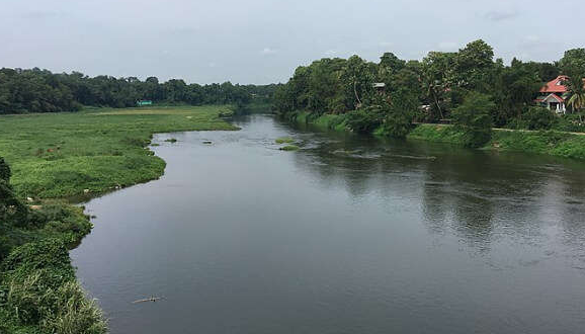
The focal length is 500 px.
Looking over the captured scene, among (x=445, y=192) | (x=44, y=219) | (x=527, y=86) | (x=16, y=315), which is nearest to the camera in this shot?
(x=16, y=315)

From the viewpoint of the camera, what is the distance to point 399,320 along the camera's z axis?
22.0m

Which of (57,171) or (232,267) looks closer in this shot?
(232,267)

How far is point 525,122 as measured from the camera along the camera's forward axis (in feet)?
251

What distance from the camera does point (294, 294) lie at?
2478 cm

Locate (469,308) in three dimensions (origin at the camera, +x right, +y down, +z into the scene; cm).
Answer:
(821, 656, 2308)

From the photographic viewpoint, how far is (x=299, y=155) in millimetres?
70750

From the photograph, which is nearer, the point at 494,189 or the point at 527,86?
the point at 494,189

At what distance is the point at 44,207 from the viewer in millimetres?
35202

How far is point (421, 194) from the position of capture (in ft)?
148

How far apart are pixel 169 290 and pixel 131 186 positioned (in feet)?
86.4

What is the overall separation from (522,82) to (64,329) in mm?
77254

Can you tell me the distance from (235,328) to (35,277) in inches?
326

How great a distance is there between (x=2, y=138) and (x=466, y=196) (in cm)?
6692

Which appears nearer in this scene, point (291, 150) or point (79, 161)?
point (79, 161)

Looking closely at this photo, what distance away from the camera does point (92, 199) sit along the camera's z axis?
43.6 metres

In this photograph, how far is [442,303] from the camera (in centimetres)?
2365

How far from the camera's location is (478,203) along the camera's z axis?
4135cm

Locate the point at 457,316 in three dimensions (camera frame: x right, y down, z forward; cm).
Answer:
(744, 671, 2234)

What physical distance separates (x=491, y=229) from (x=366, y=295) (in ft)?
47.8

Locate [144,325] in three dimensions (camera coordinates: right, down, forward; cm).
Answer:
(-637, 682, 2163)

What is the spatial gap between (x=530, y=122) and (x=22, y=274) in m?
72.4

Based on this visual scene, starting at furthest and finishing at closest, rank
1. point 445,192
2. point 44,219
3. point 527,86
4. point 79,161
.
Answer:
point 527,86 → point 79,161 → point 445,192 → point 44,219
